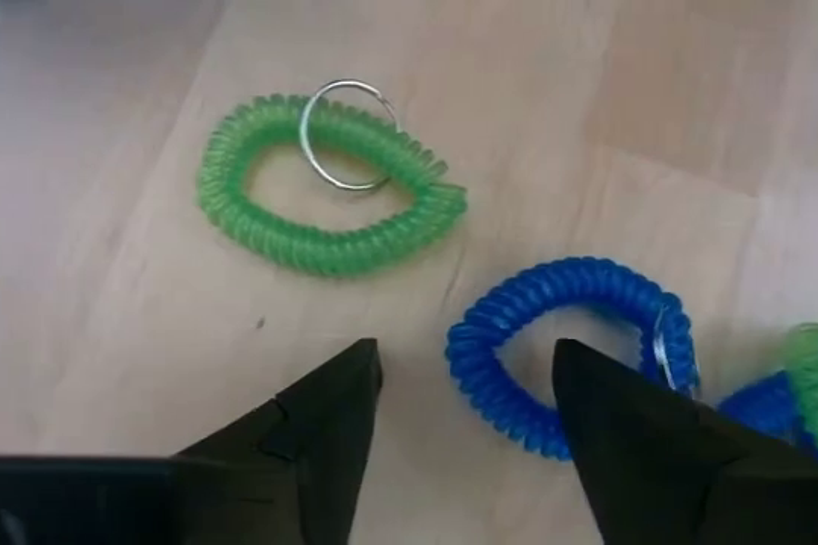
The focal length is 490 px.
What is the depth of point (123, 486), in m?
0.035
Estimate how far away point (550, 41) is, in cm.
12.9
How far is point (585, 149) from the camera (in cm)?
12.5
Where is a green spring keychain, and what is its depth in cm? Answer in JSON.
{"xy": [285, 120], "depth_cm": 11.5}
